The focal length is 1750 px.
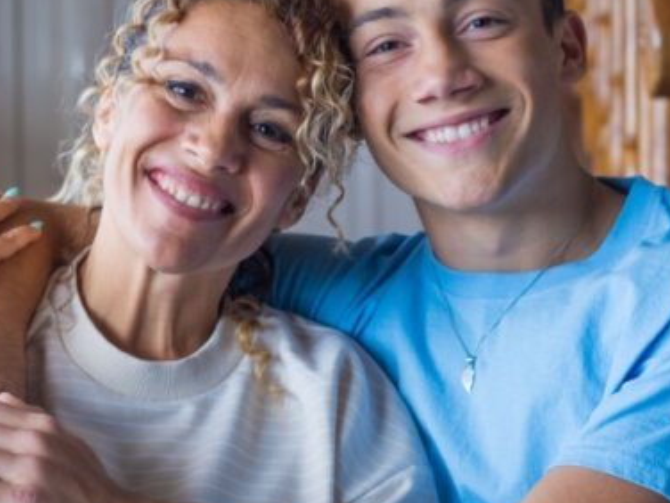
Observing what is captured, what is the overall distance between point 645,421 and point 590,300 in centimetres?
17

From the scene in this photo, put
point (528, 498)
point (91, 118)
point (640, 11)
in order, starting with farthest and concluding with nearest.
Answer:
point (640, 11)
point (91, 118)
point (528, 498)

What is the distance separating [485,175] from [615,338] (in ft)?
0.54

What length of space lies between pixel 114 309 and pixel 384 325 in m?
0.25

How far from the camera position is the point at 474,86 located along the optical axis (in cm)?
144

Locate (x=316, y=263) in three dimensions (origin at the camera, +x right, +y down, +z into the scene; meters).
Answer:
(-0.02, 0.01, 1.65)

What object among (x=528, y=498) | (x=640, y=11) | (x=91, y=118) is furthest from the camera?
(x=640, y=11)

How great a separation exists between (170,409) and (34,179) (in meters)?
4.10

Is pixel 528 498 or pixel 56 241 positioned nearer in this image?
pixel 528 498

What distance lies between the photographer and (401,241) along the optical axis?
169 centimetres

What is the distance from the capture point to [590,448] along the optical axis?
1287mm

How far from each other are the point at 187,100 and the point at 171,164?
0.20 feet

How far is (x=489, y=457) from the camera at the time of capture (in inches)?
57.3

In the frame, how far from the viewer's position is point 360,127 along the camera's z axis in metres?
1.50

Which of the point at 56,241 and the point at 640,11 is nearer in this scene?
the point at 56,241

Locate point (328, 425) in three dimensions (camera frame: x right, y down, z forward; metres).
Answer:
(-0.01, 0.14, 1.44)

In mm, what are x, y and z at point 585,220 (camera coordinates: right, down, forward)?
(211, -27, 1511)

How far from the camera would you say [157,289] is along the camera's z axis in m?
1.45

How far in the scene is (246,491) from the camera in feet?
4.66

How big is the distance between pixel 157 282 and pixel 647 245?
40 centimetres

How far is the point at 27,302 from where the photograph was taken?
1.47 meters

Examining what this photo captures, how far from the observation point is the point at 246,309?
5.01 ft

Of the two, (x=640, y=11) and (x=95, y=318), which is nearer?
(x=95, y=318)
